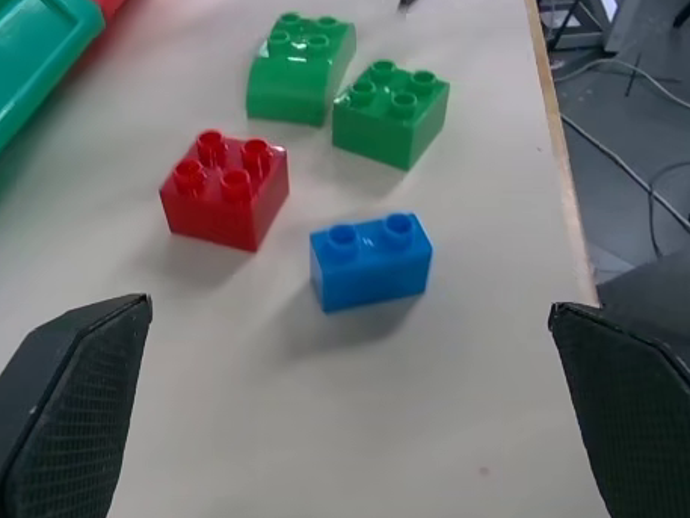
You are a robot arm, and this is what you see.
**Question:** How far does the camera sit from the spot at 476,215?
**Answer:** 208 mm.

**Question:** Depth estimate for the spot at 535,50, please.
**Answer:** 277 mm.

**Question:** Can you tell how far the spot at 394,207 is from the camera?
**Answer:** 210 mm.

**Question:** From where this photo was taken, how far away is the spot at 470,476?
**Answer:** 143 mm.

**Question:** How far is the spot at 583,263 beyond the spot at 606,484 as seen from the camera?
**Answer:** 107 mm.

